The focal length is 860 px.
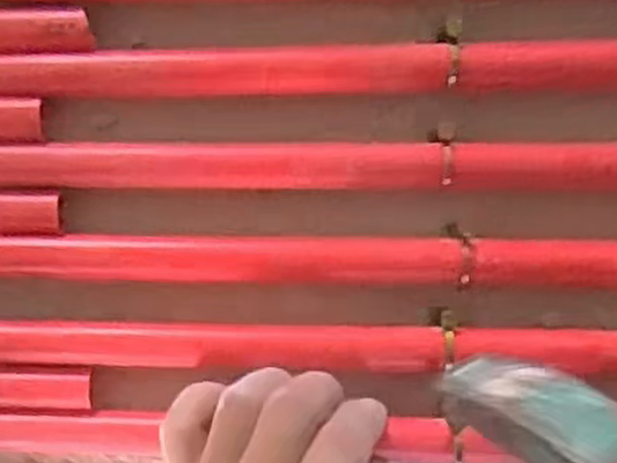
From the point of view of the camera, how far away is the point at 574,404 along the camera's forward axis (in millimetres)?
264

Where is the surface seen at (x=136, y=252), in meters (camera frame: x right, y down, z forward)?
(-0.080, 0.010, 0.393)

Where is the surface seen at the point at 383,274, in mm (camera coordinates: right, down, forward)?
(32, 20, 400)

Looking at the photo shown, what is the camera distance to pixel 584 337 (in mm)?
406

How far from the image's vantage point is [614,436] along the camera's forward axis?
0.811 ft

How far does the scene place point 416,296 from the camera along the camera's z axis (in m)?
0.417

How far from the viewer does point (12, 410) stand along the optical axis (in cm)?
38.2

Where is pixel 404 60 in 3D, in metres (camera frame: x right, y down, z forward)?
(0.039, -0.074, 0.397)

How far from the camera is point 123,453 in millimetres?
399

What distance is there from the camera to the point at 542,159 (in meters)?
0.393

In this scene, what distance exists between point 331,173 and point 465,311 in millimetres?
91

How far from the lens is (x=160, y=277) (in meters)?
0.394

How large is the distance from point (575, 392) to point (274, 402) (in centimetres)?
12.8

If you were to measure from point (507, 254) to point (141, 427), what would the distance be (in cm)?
18.1

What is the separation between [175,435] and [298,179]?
127mm

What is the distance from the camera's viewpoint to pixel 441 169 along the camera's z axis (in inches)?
15.57
